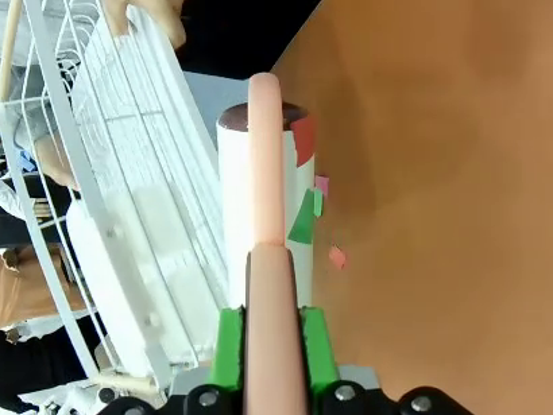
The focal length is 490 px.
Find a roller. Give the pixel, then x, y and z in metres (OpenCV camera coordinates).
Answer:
(266, 247), at (-0.004, 0.016, 0.193)

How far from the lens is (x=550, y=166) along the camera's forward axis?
0.35 metres

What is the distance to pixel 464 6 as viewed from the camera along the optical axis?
15.18 inches

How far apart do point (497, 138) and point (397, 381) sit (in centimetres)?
30.7

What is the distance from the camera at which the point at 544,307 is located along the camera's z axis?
36.9 centimetres

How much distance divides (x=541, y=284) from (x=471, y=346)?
108mm

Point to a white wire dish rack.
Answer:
(126, 179)

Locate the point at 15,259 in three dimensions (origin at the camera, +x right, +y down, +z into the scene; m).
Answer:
(-1.229, 0.240, 2.069)

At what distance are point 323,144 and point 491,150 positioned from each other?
23.2 cm

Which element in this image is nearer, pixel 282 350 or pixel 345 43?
pixel 282 350

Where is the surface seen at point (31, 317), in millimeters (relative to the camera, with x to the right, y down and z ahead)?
(-1183, 525, 2117)

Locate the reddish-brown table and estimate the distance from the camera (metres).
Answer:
(529, 151), 0.364 metres

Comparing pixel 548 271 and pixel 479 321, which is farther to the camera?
pixel 479 321

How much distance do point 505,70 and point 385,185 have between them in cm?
18.6

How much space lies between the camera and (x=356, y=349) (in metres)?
0.59

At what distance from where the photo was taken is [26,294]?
205.7 centimetres

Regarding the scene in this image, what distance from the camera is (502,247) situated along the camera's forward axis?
399 millimetres

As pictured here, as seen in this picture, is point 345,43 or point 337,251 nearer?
point 345,43

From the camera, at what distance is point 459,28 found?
39.5 centimetres

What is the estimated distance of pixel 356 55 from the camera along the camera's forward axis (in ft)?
1.67
